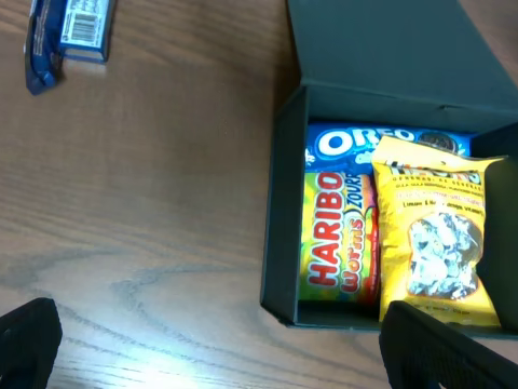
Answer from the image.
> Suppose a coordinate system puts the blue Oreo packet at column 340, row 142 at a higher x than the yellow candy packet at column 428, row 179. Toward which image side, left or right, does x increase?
left
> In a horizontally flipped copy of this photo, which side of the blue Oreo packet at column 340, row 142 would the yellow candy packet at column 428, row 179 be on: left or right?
left
